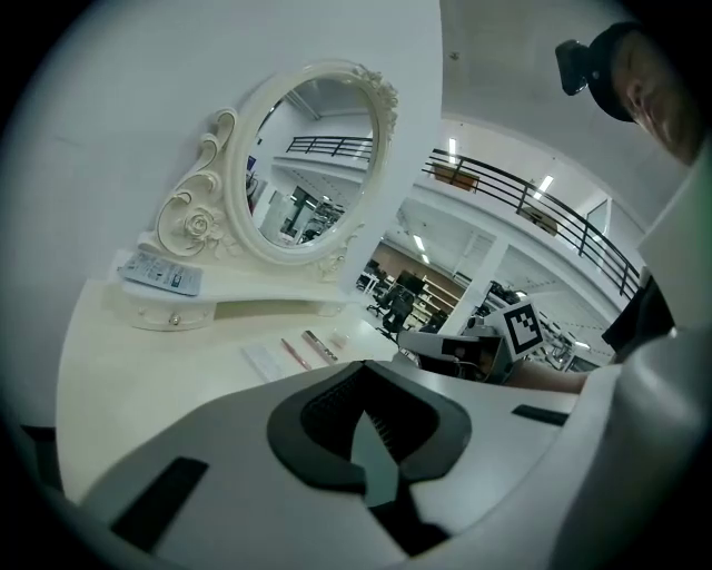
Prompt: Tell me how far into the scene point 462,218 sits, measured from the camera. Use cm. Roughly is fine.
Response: 238 cm

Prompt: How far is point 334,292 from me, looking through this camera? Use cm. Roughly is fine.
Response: 73 cm

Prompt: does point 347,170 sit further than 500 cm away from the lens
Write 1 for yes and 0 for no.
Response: 0

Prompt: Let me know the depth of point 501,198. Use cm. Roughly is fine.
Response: 218 cm

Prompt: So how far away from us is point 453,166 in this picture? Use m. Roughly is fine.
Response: 2.63 m

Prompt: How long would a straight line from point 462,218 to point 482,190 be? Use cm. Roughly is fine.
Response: 79 cm

